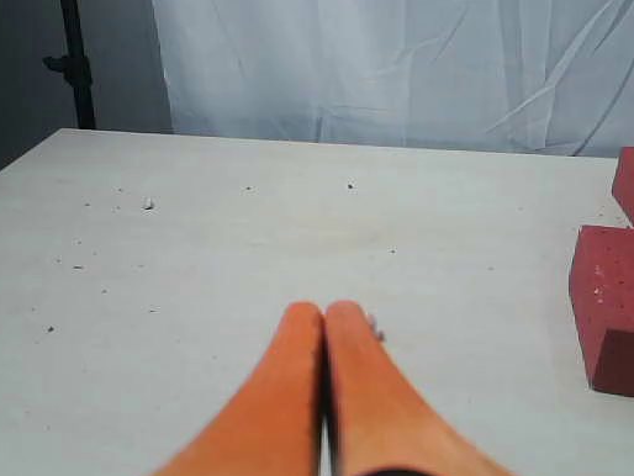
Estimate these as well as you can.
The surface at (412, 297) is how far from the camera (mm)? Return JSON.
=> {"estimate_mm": 450}
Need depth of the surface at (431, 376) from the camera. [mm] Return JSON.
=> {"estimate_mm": 384}
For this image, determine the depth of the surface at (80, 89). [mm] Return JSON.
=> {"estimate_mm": 748}
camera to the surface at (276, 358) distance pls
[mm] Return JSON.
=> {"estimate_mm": 94}
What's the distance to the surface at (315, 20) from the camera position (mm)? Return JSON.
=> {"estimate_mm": 678}
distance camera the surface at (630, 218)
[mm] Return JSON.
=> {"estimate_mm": 542}
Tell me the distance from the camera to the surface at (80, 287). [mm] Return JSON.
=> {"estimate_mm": 462}
